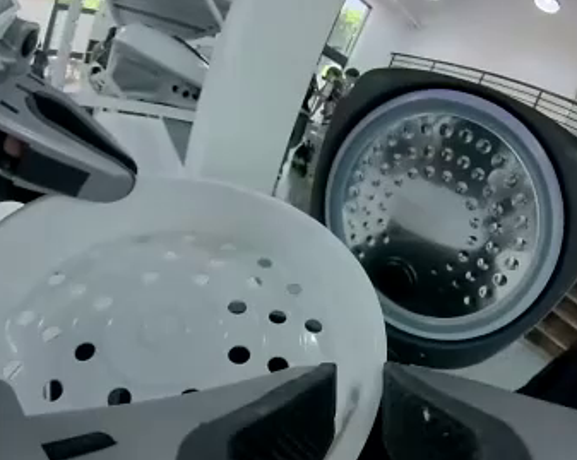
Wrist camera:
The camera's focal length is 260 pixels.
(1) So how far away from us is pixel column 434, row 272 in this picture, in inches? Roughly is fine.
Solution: Approximately 8 inches.
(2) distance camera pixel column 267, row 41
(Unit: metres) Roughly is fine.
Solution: Looks like 0.64 metres.
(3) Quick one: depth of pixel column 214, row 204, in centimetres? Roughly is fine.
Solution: It's 20 centimetres away.
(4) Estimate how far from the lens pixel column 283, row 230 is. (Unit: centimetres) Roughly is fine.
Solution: Maybe 18 centimetres.
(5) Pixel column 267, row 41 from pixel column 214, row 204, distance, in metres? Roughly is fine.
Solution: roughly 0.66 metres
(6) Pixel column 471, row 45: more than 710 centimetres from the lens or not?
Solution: No.
